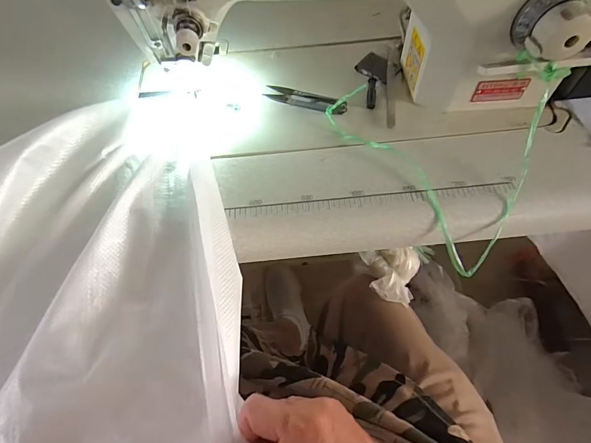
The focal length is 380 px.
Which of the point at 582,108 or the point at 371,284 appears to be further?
the point at 371,284

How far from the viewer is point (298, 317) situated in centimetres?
85.9

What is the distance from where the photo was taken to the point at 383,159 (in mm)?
385

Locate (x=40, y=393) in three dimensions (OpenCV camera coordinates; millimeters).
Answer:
(-176, 118, 260)

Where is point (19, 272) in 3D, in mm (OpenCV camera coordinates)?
(-234, 44, 320)

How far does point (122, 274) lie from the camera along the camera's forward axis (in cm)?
30.8

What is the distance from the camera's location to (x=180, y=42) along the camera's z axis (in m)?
0.29

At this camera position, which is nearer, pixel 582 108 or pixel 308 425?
pixel 308 425

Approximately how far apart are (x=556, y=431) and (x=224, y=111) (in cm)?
79.8

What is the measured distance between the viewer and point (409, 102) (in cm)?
42.2

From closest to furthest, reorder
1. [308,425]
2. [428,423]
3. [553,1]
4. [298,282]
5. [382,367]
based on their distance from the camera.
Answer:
[308,425] → [553,1] → [428,423] → [382,367] → [298,282]

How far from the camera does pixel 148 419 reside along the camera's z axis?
0.869ft

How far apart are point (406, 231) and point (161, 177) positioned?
241mm

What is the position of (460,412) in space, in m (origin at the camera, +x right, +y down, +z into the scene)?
(0.176, 0.205, 0.403)

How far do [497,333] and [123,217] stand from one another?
2.546ft

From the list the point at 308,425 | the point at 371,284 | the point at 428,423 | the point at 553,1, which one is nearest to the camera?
the point at 308,425

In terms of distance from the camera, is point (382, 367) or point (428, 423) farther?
point (382, 367)

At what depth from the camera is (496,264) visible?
98.5 cm

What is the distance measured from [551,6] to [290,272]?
0.70 m

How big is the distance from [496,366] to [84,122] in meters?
0.83

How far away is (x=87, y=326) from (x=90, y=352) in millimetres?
20

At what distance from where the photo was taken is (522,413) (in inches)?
27.92

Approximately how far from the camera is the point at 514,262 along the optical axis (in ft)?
3.18
